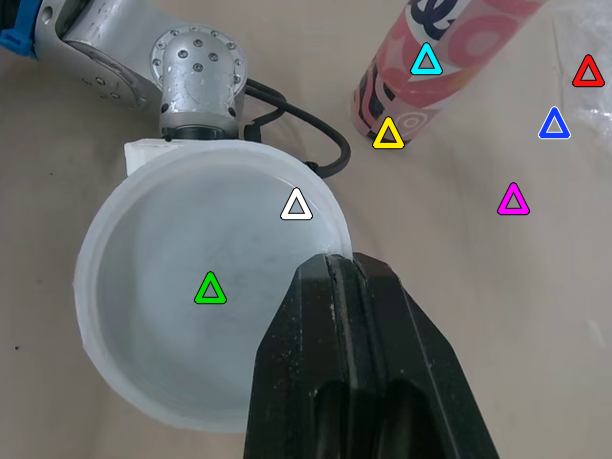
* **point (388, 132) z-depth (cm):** 29.3
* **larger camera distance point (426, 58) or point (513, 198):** point (513, 198)
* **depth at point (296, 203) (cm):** 9.8
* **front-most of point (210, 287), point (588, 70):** point (210, 287)
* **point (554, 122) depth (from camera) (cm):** 38.0
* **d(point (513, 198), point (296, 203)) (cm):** 29.5
